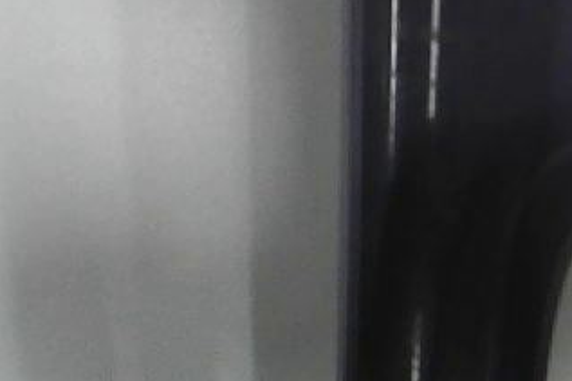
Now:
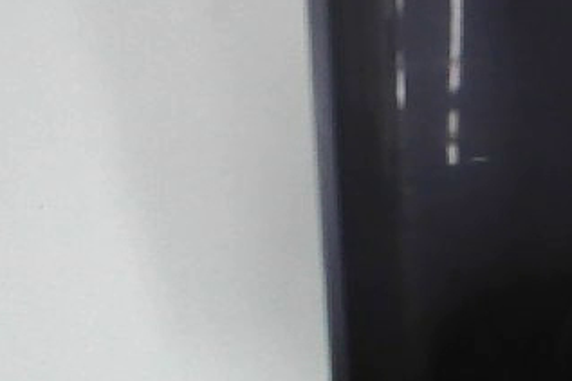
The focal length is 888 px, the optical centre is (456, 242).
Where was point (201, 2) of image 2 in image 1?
out of view
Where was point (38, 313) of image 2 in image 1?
out of view
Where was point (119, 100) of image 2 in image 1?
out of view
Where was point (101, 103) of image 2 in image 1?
out of view
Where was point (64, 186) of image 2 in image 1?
out of view
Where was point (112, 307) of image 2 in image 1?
out of view
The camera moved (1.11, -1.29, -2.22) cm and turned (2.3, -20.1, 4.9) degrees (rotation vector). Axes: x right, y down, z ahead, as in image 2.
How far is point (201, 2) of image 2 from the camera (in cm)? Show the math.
Same point in image 1: out of view, so can't triangulate
Depth: about 15.8 cm
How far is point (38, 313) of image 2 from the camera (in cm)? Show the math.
Same point in image 1: out of view, so can't triangulate
Depth: about 18.1 cm
